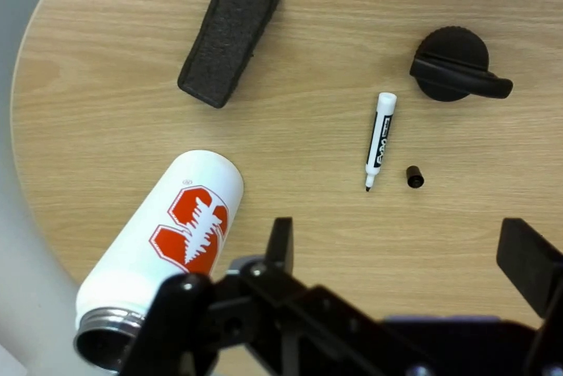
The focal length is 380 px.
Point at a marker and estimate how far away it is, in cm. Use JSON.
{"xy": [380, 136], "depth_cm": 40.2}
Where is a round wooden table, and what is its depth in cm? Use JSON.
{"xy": [309, 120], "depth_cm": 41.4}
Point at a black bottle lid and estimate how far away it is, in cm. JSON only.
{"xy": [451, 65], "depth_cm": 33.4}
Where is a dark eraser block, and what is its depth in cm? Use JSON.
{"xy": [228, 51], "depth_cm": 35.1}
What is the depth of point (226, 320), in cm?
11.2
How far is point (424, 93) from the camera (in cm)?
39.4
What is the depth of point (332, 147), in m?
0.43
